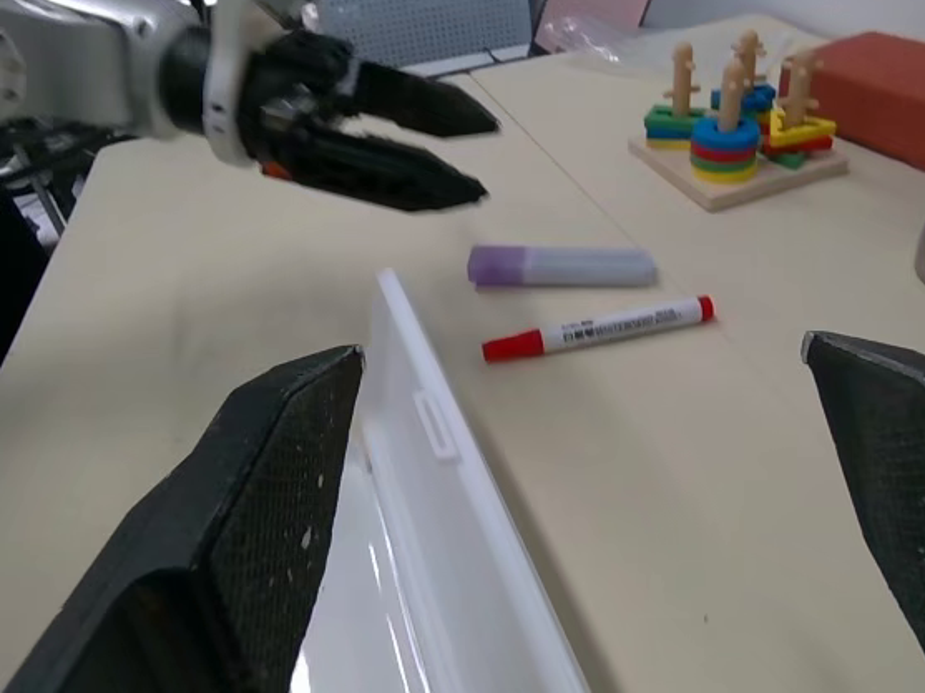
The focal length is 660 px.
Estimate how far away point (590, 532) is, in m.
0.265
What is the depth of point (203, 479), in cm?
6.4
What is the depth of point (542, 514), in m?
0.273
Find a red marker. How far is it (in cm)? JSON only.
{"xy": [688, 311], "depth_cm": 36.6}
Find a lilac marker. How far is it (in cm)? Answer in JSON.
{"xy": [495, 265], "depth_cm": 40.4}
